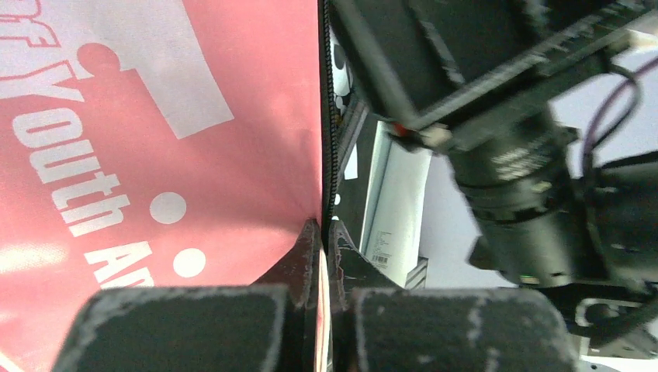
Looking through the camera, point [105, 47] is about 145 millimeters away.
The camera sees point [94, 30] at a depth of 143 millimeters.
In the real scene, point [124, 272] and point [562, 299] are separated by 247 millimeters, point to point.
